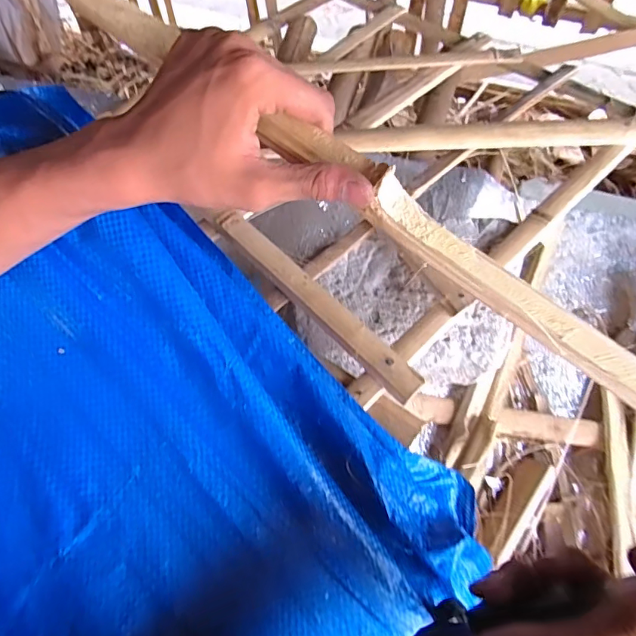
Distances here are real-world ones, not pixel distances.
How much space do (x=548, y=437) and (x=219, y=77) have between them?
18.35 inches

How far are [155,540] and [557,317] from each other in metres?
0.274

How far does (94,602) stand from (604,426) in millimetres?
491

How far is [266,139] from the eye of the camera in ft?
0.895

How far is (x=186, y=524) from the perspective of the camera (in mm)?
300

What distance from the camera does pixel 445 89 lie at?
636mm

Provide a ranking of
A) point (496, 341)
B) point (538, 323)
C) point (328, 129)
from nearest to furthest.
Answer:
point (538, 323)
point (328, 129)
point (496, 341)

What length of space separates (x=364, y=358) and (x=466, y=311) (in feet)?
0.364

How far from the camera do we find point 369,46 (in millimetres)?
661

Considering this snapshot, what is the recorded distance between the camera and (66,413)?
0.306 m

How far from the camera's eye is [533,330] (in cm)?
24.2

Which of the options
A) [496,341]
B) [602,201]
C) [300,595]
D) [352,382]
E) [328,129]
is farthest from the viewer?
[602,201]

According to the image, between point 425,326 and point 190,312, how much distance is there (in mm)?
199

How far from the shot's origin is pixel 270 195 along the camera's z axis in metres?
0.253

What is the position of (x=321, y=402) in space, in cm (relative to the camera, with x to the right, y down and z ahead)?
(0.2, 5.9, 32.8)

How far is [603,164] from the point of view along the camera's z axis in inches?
19.04

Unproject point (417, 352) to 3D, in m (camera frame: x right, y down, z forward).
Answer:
(0.081, 0.029, 0.391)

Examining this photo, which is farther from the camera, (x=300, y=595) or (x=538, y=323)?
(x=300, y=595)

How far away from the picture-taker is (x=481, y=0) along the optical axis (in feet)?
3.323

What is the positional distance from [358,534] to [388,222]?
0.199 meters

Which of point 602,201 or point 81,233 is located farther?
point 602,201

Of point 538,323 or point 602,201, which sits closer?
point 538,323

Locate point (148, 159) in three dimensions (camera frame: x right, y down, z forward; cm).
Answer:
(-9.2, -8.6, 24.7)
